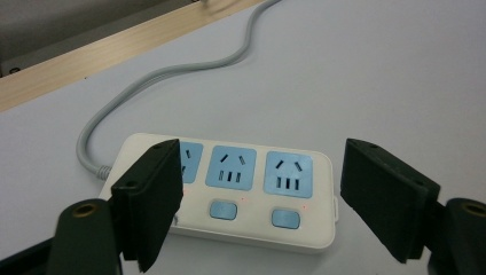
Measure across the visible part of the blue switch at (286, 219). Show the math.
Real size: about 1.8 cm
Edges: (272, 219), (299, 219)
Size in pixels = 299 - 272 = 27 px
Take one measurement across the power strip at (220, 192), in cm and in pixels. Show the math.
Real size: about 7.1 cm
Edges: (213, 239), (228, 143)
Size in pixels = sqrt((228 - 213)^2 + (239 - 143)^2) = 97 px
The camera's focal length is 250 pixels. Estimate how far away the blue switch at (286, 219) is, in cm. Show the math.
Distance from the camera = focal length * real size / size in pixels = 250 * 1.8 / 27 = 16.7 cm
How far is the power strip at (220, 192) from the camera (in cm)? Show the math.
Distance from the camera = focal length * real size / size in pixels = 250 * 7.1 / 97 = 18.3 cm
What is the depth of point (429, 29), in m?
0.323
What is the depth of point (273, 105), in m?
0.257
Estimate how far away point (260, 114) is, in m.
0.251
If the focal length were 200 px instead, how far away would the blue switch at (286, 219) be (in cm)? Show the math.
Distance from the camera = focal length * real size / size in pixels = 200 * 1.8 / 27 = 13.3 cm
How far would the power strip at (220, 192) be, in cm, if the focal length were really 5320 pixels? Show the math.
Distance from the camera = focal length * real size / size in pixels = 5320 * 7.1 / 97 = 389.4 cm
